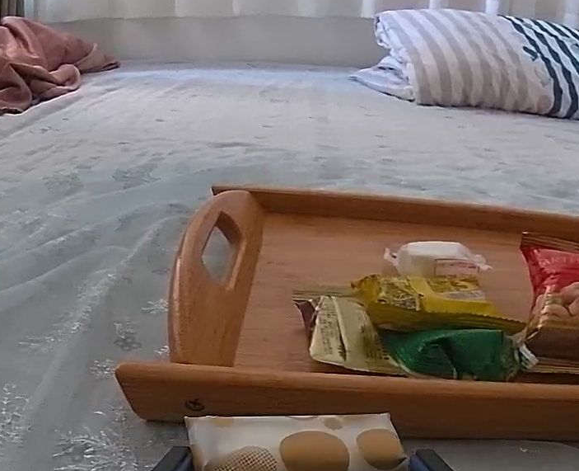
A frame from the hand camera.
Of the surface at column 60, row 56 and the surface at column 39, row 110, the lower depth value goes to the surface at column 39, row 110.
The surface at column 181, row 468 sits 12.3 centimetres from the camera.
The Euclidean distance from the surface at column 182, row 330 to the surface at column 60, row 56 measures 127.8 centimetres.
